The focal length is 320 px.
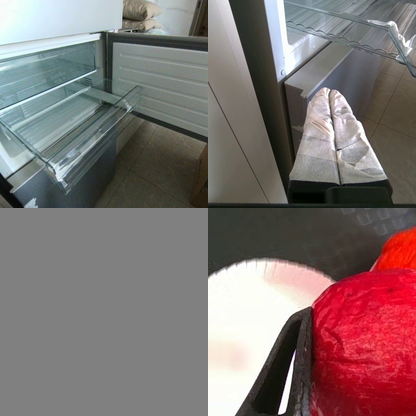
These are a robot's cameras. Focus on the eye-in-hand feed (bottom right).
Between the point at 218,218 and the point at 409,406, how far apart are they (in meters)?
0.15

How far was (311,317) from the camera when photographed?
0.363 ft

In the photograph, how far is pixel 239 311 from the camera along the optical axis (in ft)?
0.57

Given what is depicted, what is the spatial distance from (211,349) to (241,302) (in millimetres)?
29

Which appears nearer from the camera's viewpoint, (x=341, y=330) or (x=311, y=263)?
(x=341, y=330)

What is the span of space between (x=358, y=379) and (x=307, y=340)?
0.02 metres

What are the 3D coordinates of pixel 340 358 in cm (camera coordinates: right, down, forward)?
(0.8, 1.4, 9.6)

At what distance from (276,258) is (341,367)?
0.12 metres

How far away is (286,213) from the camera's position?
0.21m

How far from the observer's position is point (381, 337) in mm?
92

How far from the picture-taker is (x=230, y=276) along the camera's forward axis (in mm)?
170

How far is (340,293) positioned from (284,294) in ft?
0.28

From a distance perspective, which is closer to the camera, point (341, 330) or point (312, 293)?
point (341, 330)

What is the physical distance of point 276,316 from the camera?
184 mm

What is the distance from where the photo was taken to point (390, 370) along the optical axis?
0.291 ft

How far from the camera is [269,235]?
203 millimetres

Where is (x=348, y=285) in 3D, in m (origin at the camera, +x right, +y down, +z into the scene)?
(0.013, -0.009, 0.108)

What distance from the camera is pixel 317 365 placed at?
10.1cm

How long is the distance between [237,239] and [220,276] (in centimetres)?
3.6

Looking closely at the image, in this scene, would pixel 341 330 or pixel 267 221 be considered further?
pixel 267 221

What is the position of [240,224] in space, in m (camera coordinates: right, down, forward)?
(-0.040, -0.050, 0.197)
